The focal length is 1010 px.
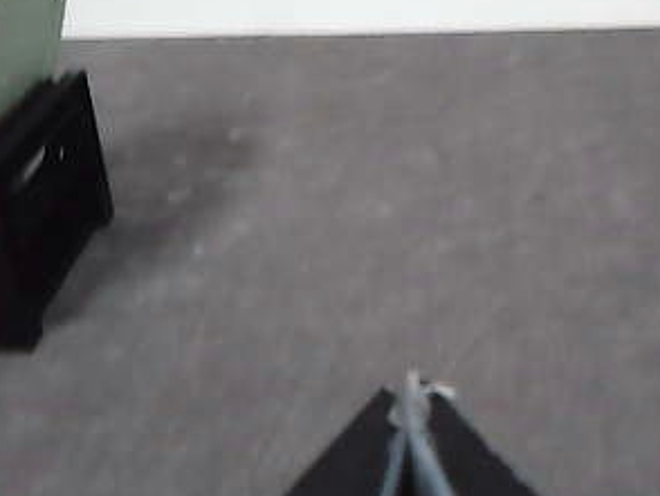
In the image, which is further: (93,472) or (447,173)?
(447,173)

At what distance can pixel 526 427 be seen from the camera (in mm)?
351

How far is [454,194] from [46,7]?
21.2 cm

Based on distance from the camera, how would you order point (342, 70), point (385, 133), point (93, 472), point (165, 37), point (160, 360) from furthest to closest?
point (165, 37), point (342, 70), point (385, 133), point (160, 360), point (93, 472)

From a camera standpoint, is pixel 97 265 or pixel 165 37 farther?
pixel 165 37

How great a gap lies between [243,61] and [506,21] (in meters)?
0.199

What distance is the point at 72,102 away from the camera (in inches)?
18.29

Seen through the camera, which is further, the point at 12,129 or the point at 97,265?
the point at 97,265

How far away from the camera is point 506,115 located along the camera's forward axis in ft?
1.971

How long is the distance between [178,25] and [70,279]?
35.8 cm

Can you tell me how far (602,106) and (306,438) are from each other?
340 mm

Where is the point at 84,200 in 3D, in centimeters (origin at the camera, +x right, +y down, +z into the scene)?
(-11.6, -2.3, 49.4)

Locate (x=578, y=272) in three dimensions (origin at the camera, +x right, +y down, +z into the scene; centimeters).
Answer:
(10.9, 1.1, 43.8)

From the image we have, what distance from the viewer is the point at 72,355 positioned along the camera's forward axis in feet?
1.356

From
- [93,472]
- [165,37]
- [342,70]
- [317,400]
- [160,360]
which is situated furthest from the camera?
[165,37]

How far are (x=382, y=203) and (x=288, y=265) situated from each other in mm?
74

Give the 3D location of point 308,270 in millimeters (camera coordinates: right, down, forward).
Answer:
(-9, 10, 458)

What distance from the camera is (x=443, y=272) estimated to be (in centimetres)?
44.7

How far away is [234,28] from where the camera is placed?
2.531 ft

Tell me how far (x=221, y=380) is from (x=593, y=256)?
17.6 cm

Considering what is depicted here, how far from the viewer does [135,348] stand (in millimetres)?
413

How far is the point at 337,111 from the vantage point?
24.59 inches

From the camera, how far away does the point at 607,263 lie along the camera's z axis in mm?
444
